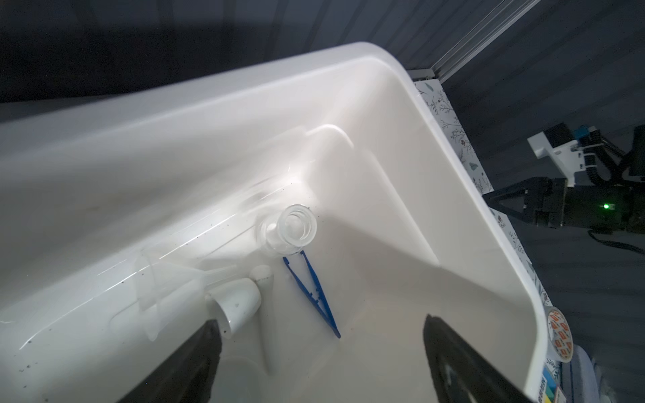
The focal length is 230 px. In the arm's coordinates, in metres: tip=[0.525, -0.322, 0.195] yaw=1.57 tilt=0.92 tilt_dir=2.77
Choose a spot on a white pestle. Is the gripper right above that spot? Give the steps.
White pestle: pixel (265, 314)
Spot straight below the gripper: (256, 312)
Error right in the picture ≈ 0.014 m
Error up in the picture ≈ -0.003 m
Picture right, in the arm's axes = (cos(yaw), sin(yaw)) = (cos(1.57), sin(1.57)) = (0.001, 1.000)
Picture up, in the arm's axes = (-sin(yaw), cos(yaw)) = (-1.000, 0.001)
Move = error right * picture right + error up * picture up = 0.014 * (0.001, 1.000) + (-0.003) * (-1.000, 0.001) = (0.003, 0.014) m
New position = tip + move = (0.525, -0.322) + (0.003, 0.014) = (0.528, -0.308) m
Length of the move = sqrt(0.003^2 + 0.014^2) = 0.014 m
Lined up (within 0.02 m)? 0.014 < 0.02, so yes
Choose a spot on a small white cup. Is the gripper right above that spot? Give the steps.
Small white cup: pixel (239, 303)
Spot straight below the gripper: (256, 312)
Error right in the picture ≈ -0.018 m
Error up in the picture ≈ 0.009 m
Picture right, in the arm's axes = (cos(yaw), sin(yaw)) = (cos(1.57), sin(1.57)) = (0.001, 1.000)
Picture up, in the arm's axes = (-sin(yaw), cos(yaw)) = (-1.000, 0.001)
Move = error right * picture right + error up * picture up = -0.018 * (0.001, 1.000) + 0.009 * (-1.000, 0.001) = (-0.009, -0.018) m
New position = tip + move = (0.525, -0.322) + (-0.009, -0.018) = (0.516, -0.340) m
Length of the move = sqrt((-0.009)^2 + (-0.018)^2) = 0.02012 m
Lined up (within 0.02 m)? 0.02012 >= 0.02, so no
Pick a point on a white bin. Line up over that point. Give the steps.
White bin: pixel (454, 167)
Spot straight below the gripper: (256, 312)
Error right in the picture ≈ 0.105 m
Error up in the picture ≈ 0.094 m
Picture right, in the arm's axes = (cos(yaw), sin(yaw)) = (cos(1.57), sin(1.57)) = (0.001, 1.000)
Picture up, in the arm's axes = (-sin(yaw), cos(yaw)) = (-1.000, 0.001)
Move = error right * picture right + error up * picture up = 0.105 * (0.001, 1.000) + 0.094 * (-1.000, 0.001) = (-0.094, 0.105) m
New position = tip + move = (0.525, -0.322) + (-0.094, 0.105) = (0.431, -0.217) m
Length of the move = sqrt((-0.094)^2 + 0.105^2) = 0.141 m
Lined up to begin with (within 0.02 m)? 0.141 >= 0.02, so no
